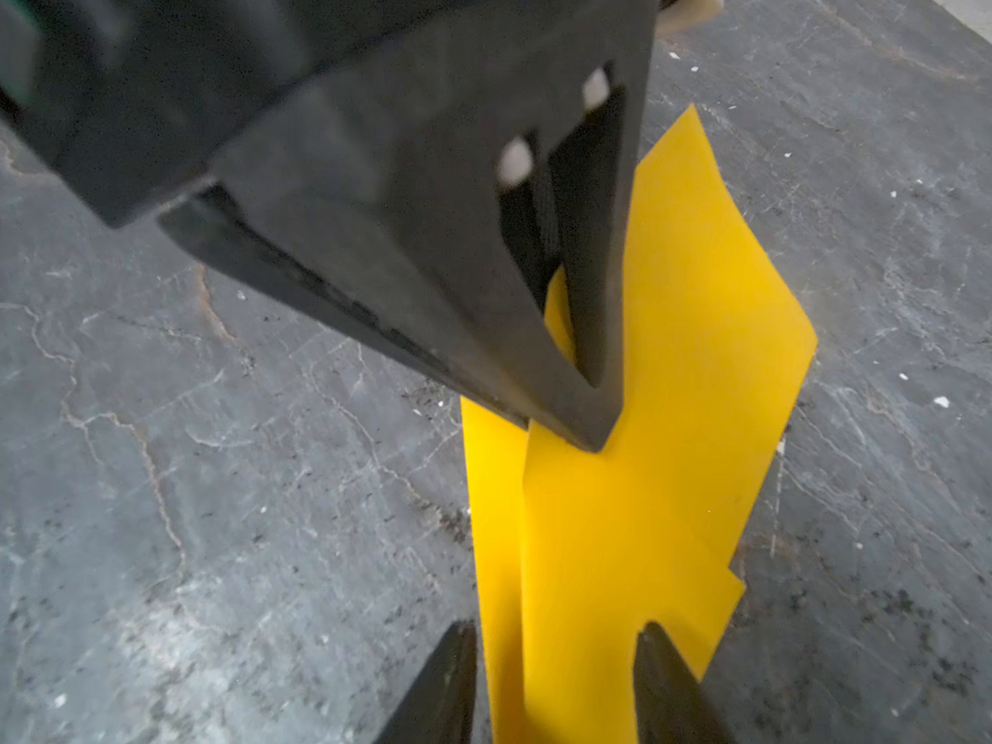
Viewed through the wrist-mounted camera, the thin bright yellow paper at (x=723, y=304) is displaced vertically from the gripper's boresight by 4 cm up.
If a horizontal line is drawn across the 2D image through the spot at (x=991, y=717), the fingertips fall above it.
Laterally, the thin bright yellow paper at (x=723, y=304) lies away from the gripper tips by 6 cm to the right.
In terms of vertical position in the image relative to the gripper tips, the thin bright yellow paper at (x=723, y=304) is further up.
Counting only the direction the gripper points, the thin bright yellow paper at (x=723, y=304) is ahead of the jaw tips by 9 cm.
